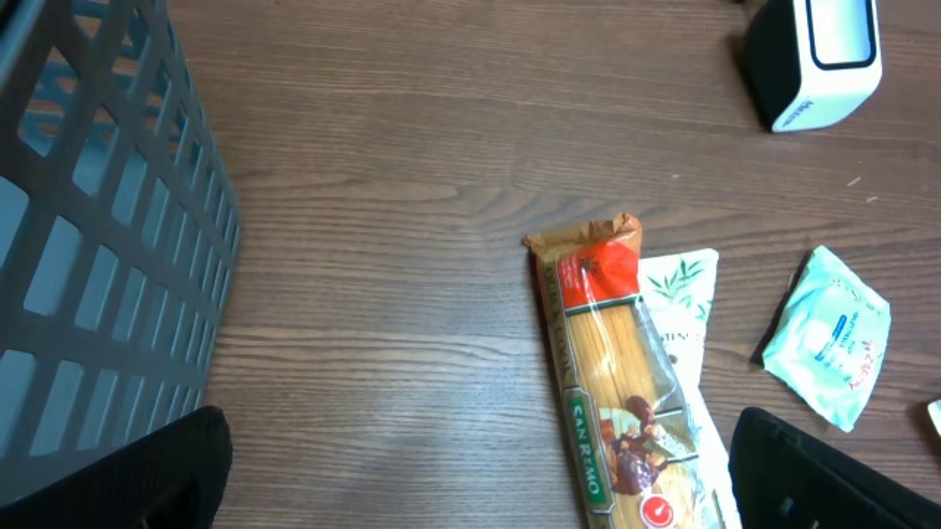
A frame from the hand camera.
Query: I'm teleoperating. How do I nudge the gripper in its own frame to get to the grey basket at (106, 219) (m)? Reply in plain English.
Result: Estimate: 0.123 m to the left, 0.016 m up and 0.079 m forward.
